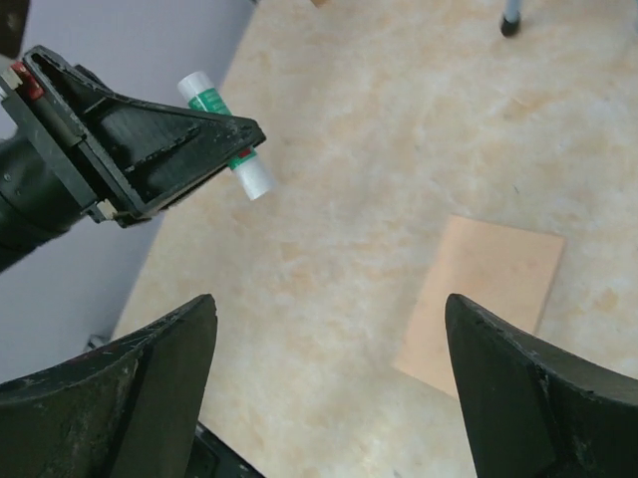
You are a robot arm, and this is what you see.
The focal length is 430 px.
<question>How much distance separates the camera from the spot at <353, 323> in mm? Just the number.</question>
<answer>460</answer>
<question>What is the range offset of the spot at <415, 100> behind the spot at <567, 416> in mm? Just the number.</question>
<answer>443</answer>
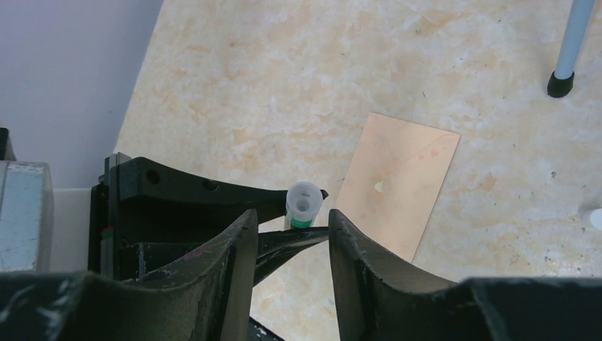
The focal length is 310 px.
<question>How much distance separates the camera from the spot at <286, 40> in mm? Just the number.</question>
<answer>482</answer>
